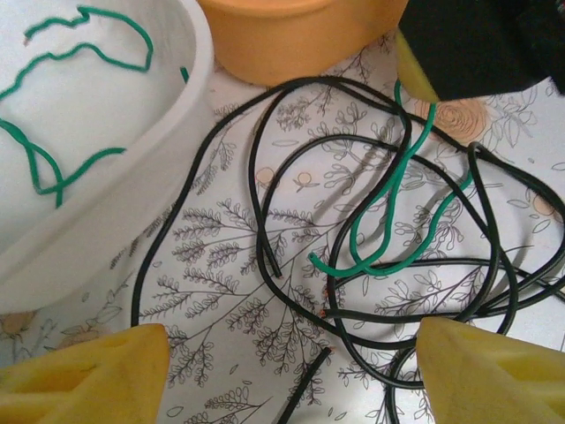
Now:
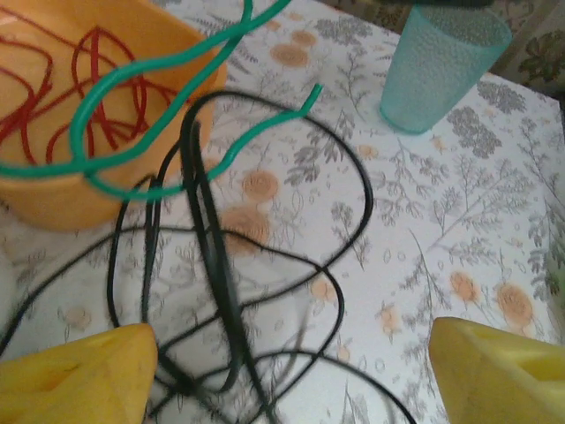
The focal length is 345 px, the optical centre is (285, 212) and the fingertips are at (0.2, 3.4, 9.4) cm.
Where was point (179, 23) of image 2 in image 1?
out of view
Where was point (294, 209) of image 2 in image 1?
[523, 101]
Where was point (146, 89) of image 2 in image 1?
out of view
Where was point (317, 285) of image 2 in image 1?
[541, 203]
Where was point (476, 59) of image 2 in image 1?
out of view
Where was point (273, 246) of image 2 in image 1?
[488, 141]
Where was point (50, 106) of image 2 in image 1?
out of view
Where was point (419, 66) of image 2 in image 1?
out of view
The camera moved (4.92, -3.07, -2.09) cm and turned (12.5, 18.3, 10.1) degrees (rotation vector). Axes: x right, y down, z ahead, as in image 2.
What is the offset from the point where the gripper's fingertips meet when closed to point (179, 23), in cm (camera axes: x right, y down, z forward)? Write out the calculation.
Match in image 1: out of view, so can't triangulate
Depth by eye ≈ 23.9 cm
Right of the camera ≈ -7.4 cm
Down from the camera ≈ -13.3 cm
Offset = (right, down, depth) − fingertips = (-7.4, -13.3, 23.9) − (0.2, 3.4, 9.4) = (-7.6, -16.7, 14.5) cm
Between the fingers? no
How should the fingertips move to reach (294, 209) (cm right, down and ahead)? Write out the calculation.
Match in image 1: (523, 101)
Lens distortion: small
With the camera's turn undone = (523, 101) rotated by (-12.5, -18.3, -10.1) degrees = (367, 165)
Parallax in x = 367 − 294 = 73 px
Pixels from centre = 367 − 285 = 82 px
Depth = (focal length × move right − pixels from centre × move ahead) / parallax = (345 × 4.92 − 82 × (-2.09)) / 73 = (1697.4 − (-171.38)) / 73 = 1868.78 / 73 = 25.6 cm
Right of the camera = (x − centre x) × depth / focal length = (294 − 285) × 25.6 / 345 = 0.7 cm
Down from the camera = (y − centre y) × depth / focal length = (209 − 212) × 25.6 / 345 = -0.2 cm
Offset = (right, down, depth) − fingertips = (0.7, -0.2, 25.6) − (0.2, 3.4, 9.4) = (0.5, -3.6, 16.2) cm
Between the fingers? no
